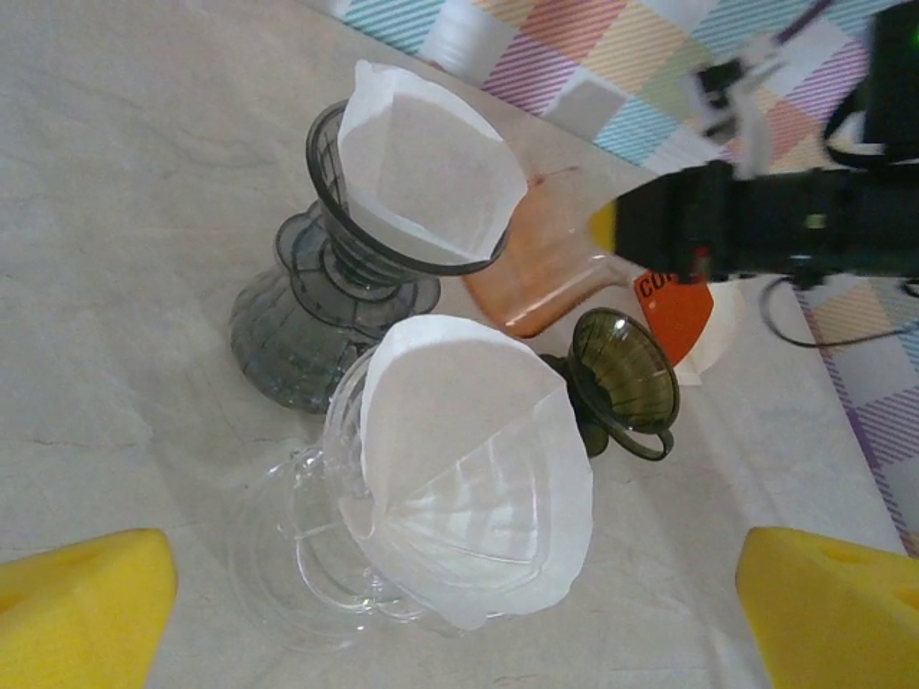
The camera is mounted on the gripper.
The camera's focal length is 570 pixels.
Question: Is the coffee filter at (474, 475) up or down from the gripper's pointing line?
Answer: Down

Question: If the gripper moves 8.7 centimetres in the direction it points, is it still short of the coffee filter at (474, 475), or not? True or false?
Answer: True

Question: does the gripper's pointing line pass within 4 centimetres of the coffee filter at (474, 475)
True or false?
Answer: False

